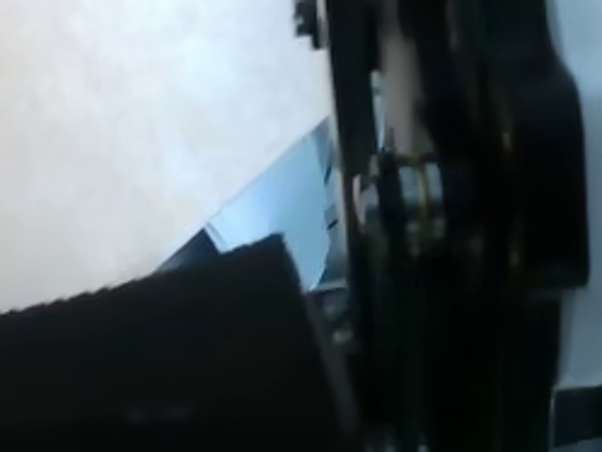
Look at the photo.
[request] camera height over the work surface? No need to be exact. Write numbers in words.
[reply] Three hundred sixty-nine millimetres
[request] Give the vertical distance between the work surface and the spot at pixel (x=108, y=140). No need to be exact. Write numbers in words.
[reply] Zero millimetres
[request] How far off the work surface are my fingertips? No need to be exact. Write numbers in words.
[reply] Three hundred twenty-four millimetres
